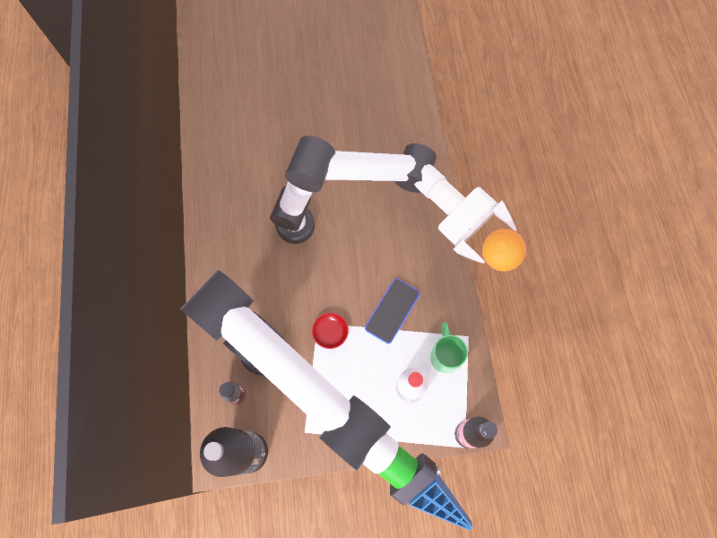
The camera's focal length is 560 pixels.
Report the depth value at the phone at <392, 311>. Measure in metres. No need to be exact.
1.3 m

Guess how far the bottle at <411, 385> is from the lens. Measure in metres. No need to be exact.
1.1 m

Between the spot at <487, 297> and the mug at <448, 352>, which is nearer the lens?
the mug at <448, 352>

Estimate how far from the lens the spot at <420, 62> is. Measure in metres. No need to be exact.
1.6 m

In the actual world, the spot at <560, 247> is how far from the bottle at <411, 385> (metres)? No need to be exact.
1.2 m

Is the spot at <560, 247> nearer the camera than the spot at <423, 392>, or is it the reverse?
the spot at <423, 392>

